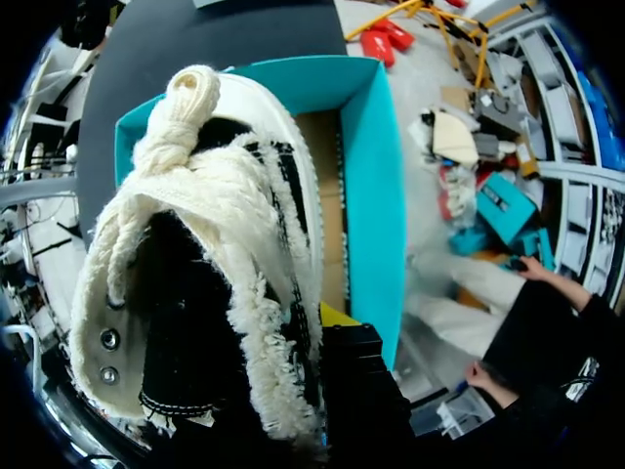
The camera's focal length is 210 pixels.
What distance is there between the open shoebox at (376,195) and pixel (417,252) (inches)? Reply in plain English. The segment joining the open shoebox at (376,195) and pixel (417,252) has a length of 42.2 in.
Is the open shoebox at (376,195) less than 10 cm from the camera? no
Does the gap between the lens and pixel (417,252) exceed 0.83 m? yes
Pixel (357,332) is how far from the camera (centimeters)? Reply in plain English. From the lens, pixel (357,332) is about 7.9 cm away.
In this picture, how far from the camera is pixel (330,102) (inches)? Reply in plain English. Along the camera's viewing axis, pixel (330,102) is 9.6 in out.
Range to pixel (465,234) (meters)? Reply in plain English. From the viewpoint of this photo, pixel (465,234) is 1.056 m away.
